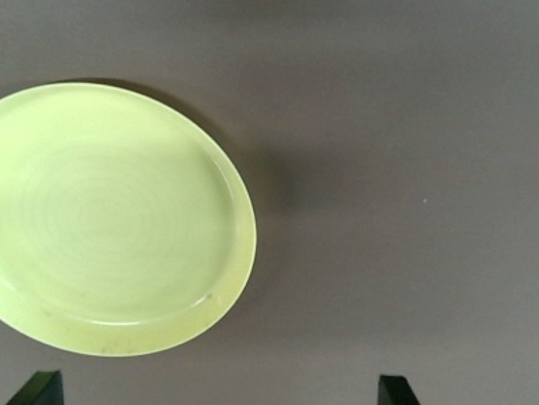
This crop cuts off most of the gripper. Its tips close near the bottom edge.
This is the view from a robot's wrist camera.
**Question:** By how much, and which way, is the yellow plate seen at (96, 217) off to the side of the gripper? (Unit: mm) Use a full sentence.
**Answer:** Measured sideways from the fingers, the position of the yellow plate is 88 mm to the left.

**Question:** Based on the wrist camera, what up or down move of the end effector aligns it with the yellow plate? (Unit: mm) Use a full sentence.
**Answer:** In the gripper frame, the vertical correction needed to align with the yellow plate is 25 mm up.

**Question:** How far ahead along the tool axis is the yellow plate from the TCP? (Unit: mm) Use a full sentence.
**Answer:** The gripper's remaining advance to be level with the yellow plate is 166 mm.

